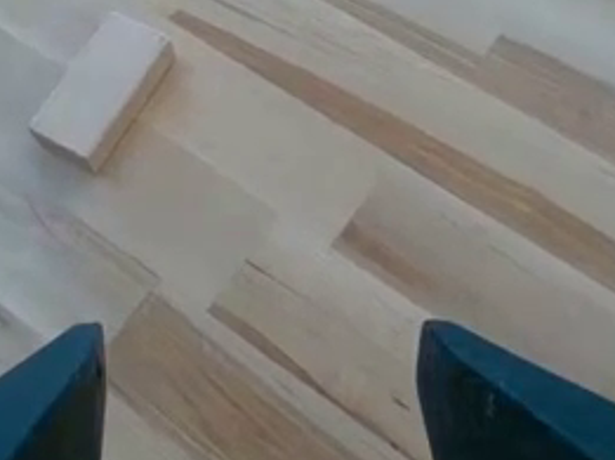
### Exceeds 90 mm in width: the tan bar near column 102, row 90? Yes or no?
no

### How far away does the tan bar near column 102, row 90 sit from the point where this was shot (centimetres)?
30.0 cm

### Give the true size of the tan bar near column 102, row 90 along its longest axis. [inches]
2.4 in

